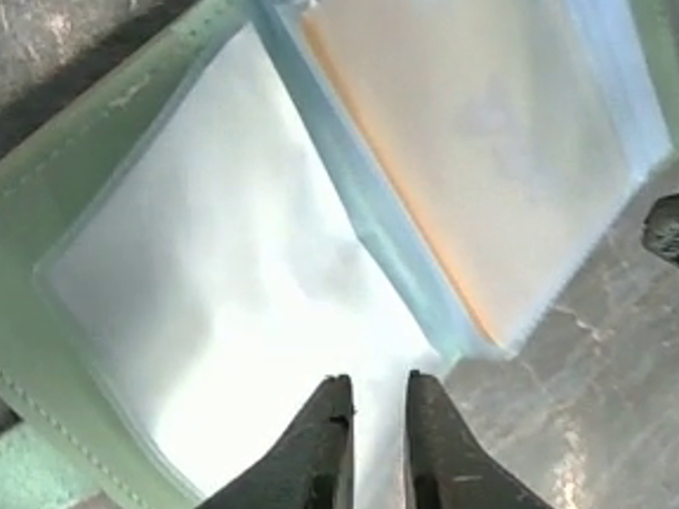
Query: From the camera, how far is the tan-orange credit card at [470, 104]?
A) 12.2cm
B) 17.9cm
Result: B
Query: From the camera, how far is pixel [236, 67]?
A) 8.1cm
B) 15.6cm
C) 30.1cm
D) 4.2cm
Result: B
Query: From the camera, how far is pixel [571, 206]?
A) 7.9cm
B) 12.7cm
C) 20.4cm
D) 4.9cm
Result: C
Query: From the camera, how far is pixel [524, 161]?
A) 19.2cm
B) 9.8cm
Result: A
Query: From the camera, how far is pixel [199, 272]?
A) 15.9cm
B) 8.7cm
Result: A
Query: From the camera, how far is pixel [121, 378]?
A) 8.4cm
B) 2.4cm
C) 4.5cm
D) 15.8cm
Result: D
